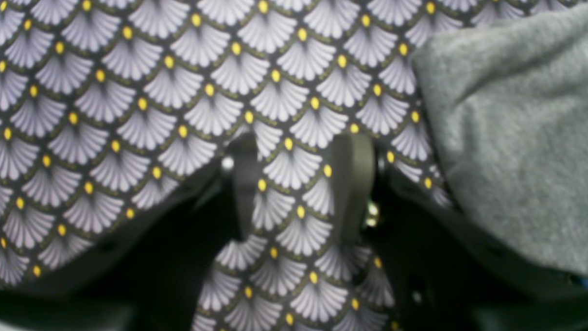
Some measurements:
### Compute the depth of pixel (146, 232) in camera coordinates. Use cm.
6.3 centimetres from the camera.

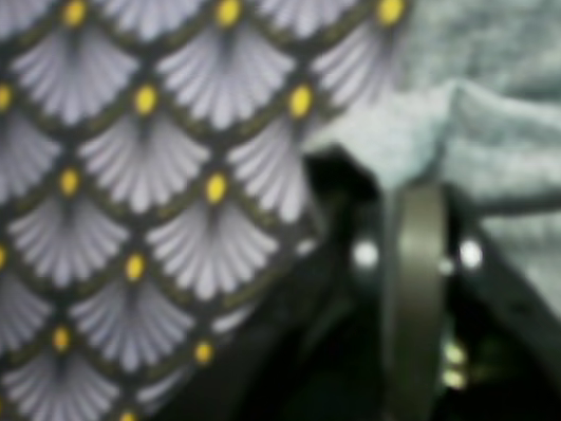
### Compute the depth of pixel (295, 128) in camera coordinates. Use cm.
13.4 centimetres from the camera.

